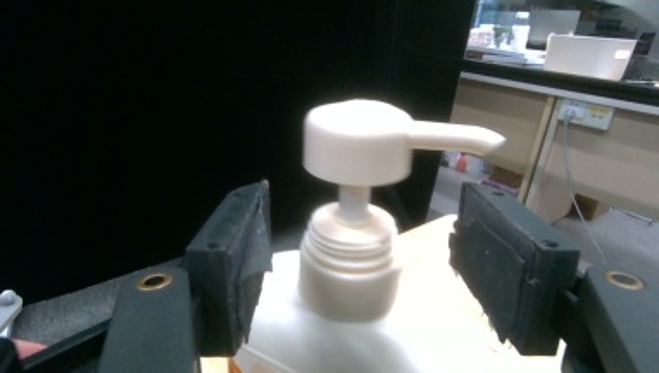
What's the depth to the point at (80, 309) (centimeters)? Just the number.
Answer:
101
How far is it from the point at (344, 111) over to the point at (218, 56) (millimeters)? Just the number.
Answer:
1067
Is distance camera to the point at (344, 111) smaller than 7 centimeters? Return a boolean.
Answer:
False
